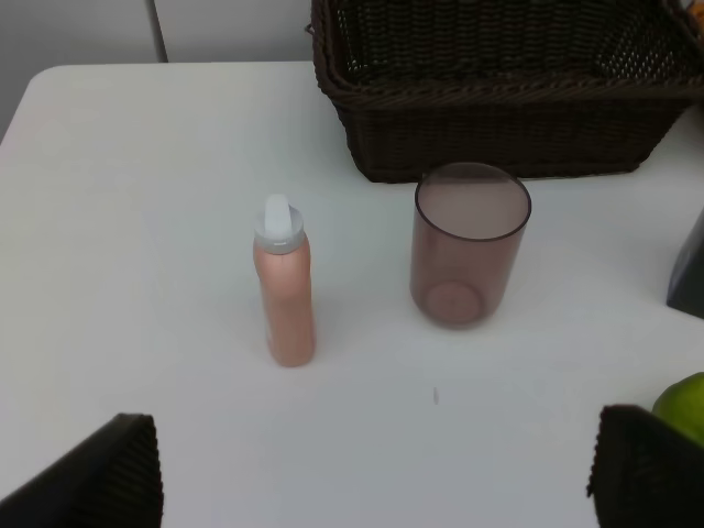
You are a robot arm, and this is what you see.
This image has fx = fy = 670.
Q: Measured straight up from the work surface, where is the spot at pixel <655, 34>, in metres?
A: 0.073 meters
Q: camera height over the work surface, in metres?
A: 0.379 meters
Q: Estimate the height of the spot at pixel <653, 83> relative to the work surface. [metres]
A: 0.106 meters
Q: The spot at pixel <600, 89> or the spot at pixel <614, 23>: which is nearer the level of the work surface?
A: The spot at pixel <614, 23>
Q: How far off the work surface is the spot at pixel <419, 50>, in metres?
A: 0.028 meters
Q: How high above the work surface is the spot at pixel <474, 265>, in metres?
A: 0.076 meters
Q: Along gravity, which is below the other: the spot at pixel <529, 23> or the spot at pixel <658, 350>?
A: The spot at pixel <658, 350>
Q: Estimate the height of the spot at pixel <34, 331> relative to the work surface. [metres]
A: 0.000 meters
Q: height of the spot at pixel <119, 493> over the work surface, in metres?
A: 0.282 meters
